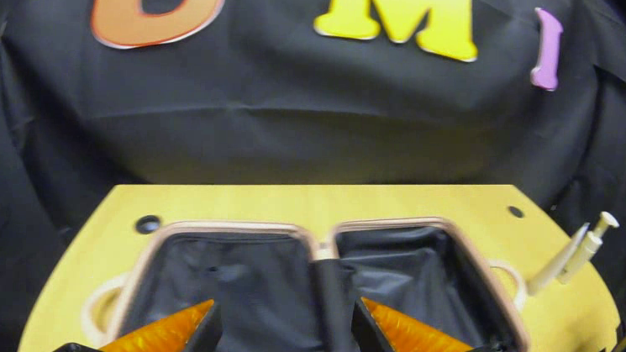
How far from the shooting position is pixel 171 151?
0.466 metres

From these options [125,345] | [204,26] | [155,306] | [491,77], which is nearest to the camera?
[125,345]

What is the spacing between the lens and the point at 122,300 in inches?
7.53

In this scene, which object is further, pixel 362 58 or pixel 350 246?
pixel 362 58

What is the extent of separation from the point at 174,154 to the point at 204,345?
0.460 meters

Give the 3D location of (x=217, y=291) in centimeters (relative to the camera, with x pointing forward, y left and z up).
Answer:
(25.0, 10.3, -14.1)

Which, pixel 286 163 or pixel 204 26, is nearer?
pixel 204 26

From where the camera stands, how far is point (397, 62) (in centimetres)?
44.1

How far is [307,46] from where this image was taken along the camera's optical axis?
0.412 meters

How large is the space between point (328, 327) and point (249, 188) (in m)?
0.370

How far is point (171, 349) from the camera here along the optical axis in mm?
73

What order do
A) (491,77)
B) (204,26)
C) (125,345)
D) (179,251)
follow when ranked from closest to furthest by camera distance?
1. (125,345)
2. (179,251)
3. (204,26)
4. (491,77)

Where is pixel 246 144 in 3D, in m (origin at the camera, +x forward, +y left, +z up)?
(0.487, 0.124, 0.069)

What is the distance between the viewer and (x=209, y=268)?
28.0 cm

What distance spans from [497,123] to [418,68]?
0.908 ft

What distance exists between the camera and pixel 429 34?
0.415 m

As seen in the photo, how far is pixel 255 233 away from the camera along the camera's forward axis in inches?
12.96

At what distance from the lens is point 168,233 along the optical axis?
305 millimetres

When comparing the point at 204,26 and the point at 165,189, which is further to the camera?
the point at 165,189

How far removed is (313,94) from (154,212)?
37.8cm

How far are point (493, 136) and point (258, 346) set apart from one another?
0.682 metres

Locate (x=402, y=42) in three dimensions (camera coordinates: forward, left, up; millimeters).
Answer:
(423, -172, 286)

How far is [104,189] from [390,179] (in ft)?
2.159
